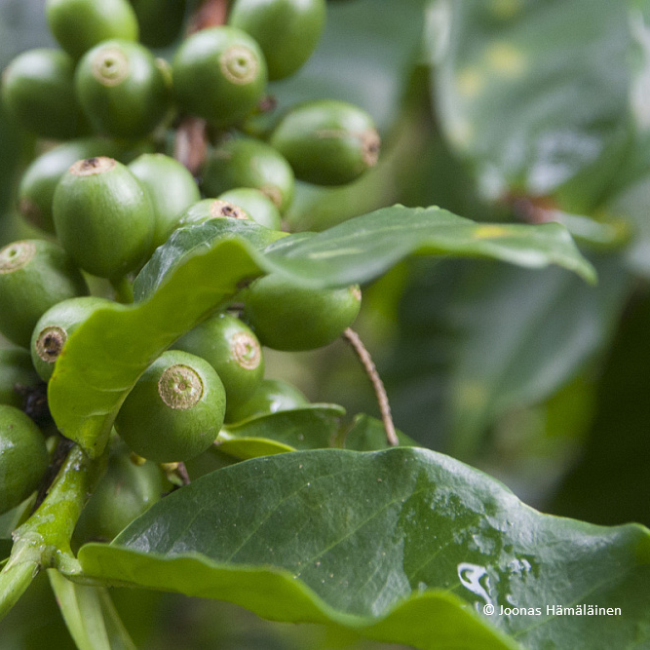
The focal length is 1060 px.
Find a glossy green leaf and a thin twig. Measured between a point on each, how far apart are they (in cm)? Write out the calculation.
Glossy green leaf: at (240, 260), depth ~ 10.3 cm
Thin twig: at (375, 383), depth ~ 14.4 cm
Offset across the image ~ 2.5 cm
Depth offset = 14.4 - 10.3 = 4.1 cm
Distance = sqrt(offset across the image**2 + depth offset**2) = sqrt(2.5**2 + 4.1**2) = 4.8 cm
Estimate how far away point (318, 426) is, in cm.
14.1
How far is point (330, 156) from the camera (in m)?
0.158
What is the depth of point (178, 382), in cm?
12.1
